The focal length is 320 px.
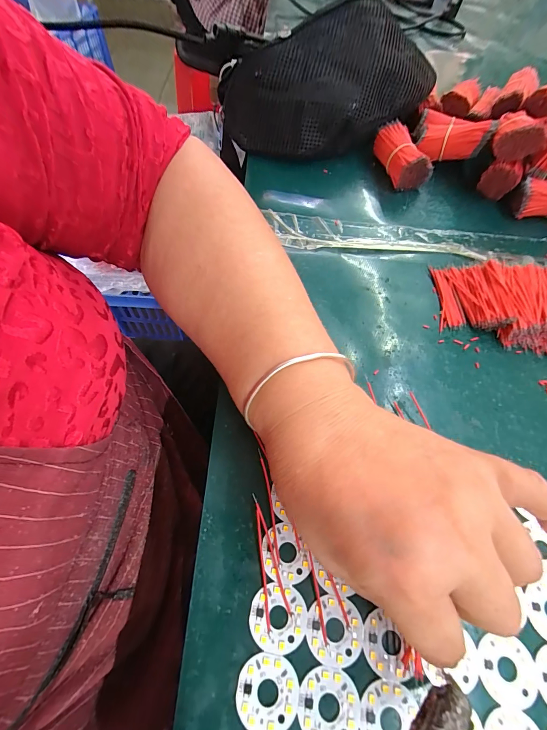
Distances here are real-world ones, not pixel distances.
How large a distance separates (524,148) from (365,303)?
225 millimetres

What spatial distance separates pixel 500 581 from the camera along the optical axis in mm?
123

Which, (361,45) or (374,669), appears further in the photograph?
(361,45)

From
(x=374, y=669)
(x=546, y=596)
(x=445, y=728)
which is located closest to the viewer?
(x=445, y=728)

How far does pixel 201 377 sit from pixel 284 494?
8.38 inches

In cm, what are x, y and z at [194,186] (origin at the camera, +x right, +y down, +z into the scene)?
(-5.0, -11.2, 20.0)

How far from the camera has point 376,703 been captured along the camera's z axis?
6.20 inches

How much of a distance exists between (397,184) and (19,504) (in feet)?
1.340

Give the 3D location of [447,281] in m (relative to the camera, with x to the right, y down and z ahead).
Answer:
(0.156, -0.075, 0.290)

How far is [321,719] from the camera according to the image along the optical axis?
0.502ft

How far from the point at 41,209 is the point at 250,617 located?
0.246 m

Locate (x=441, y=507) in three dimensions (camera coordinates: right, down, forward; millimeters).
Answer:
(65, 55, 123)

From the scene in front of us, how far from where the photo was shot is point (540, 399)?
0.248 meters

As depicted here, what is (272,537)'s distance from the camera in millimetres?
186

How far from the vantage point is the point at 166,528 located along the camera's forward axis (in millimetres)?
279

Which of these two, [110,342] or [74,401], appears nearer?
[74,401]

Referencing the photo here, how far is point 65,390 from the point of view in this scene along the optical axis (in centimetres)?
16.6

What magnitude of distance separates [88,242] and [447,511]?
24.7 cm

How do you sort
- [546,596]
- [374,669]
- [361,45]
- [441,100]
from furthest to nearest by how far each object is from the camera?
[441,100]
[361,45]
[546,596]
[374,669]

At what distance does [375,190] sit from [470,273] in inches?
5.44

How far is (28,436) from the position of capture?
0.492 ft

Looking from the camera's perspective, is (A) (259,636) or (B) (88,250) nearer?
(A) (259,636)

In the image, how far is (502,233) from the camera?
0.332 meters
